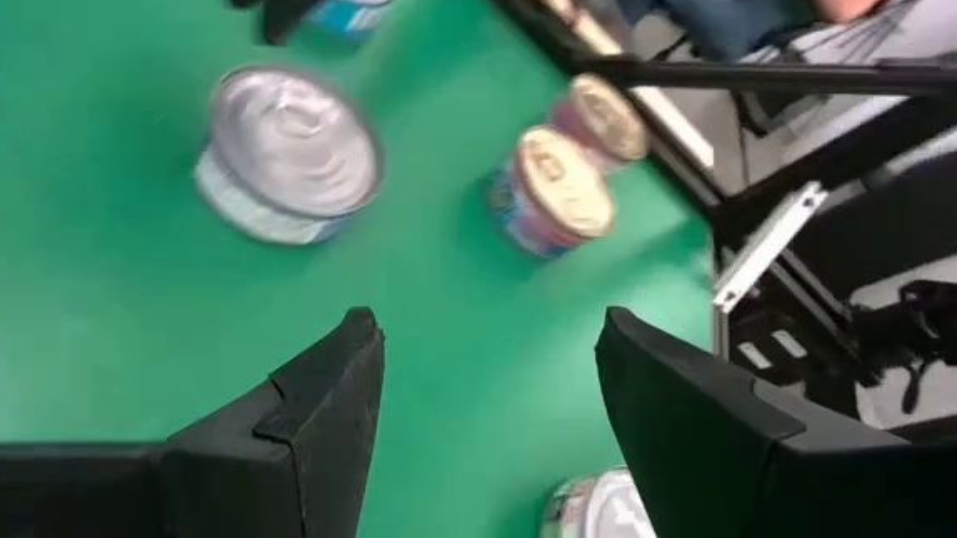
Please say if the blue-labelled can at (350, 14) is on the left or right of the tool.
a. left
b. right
a
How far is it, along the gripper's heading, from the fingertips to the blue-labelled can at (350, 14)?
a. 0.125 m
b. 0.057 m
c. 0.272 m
c
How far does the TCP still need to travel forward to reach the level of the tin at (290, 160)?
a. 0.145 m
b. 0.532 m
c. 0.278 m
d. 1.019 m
a
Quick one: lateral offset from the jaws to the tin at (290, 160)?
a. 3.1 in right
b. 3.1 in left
b
